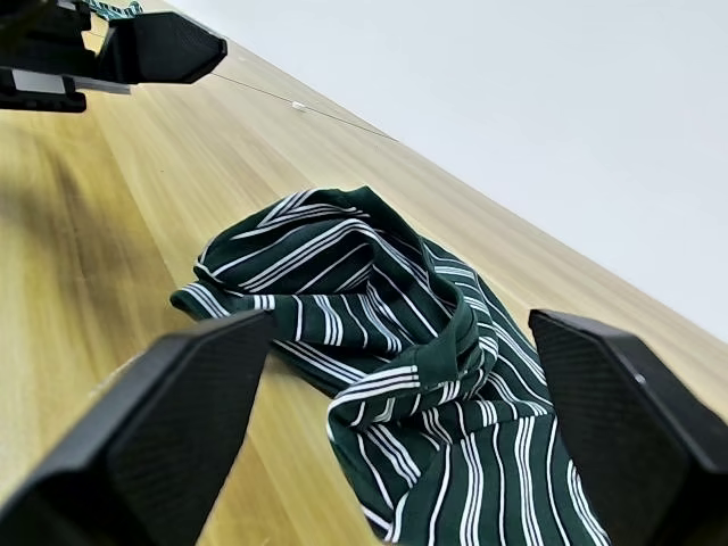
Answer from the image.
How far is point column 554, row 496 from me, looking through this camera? Roughly 17.9 centimetres.
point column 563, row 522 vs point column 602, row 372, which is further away My answer is point column 563, row 522.
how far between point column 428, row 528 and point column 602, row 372 I get 11.6 centimetres.
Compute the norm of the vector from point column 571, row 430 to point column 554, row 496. Looks like 13.7 centimetres.
